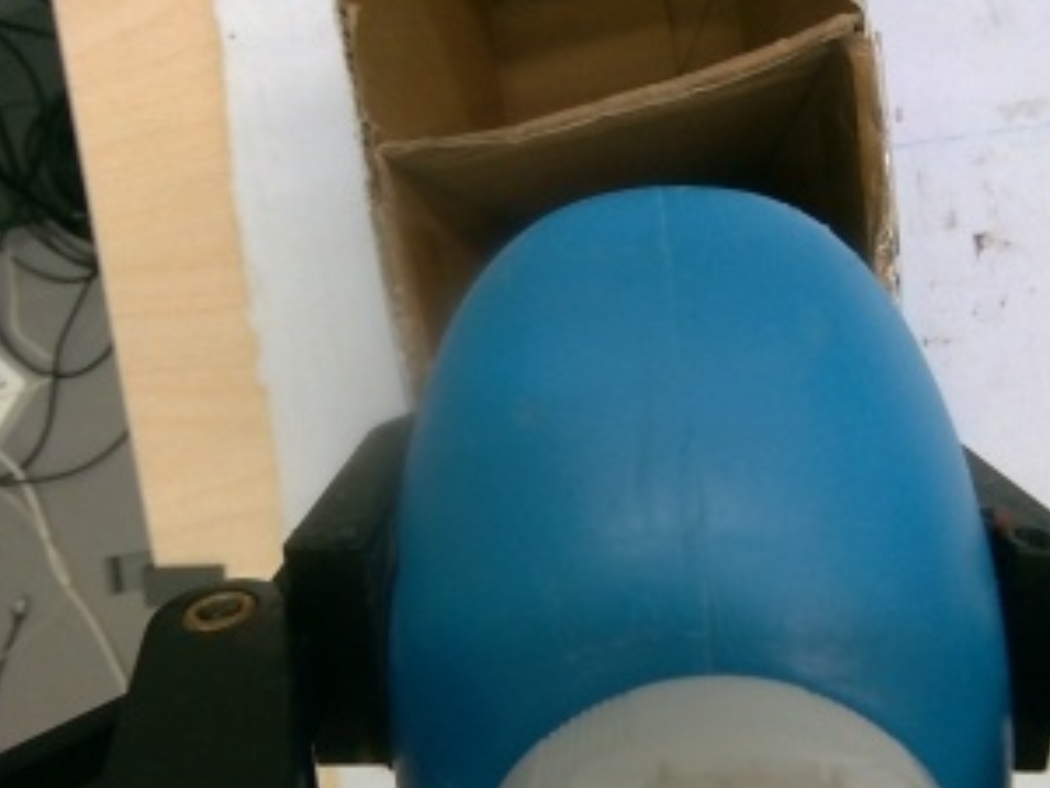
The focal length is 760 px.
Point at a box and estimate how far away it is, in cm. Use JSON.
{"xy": [733, 92], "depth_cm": 15.0}
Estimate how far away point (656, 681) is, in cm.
6.3
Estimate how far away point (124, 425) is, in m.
1.04
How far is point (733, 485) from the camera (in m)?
0.07
